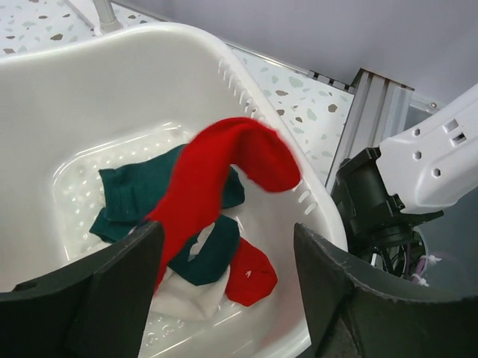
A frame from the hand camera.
What width must the gripper clear to close on the red sock seen at (252, 277) in inches?
Answer: 2.1 inches
Find the distance between the red sock seen at (252, 277) and the camera. Measure in inches.
Answer: 12.9 inches
